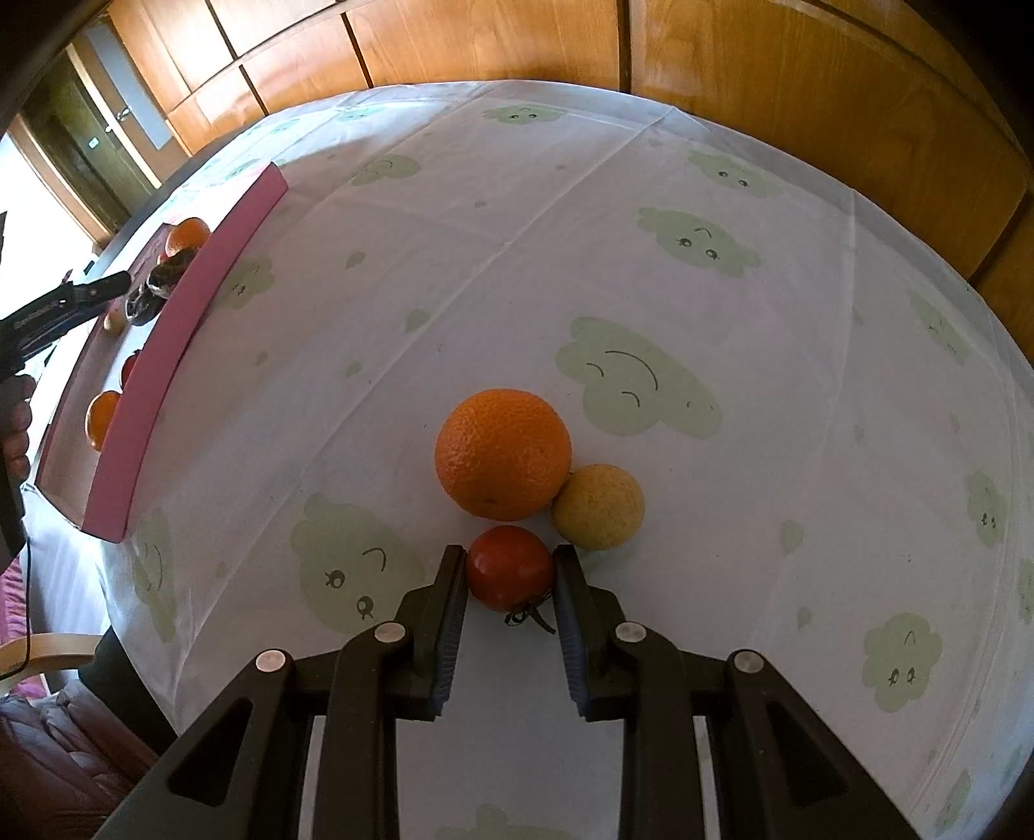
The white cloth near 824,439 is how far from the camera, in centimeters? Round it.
12 centimeters
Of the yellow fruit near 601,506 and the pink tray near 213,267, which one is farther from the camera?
the pink tray
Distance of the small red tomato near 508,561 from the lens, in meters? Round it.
0.11 meters
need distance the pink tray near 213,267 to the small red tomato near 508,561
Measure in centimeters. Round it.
26 centimeters
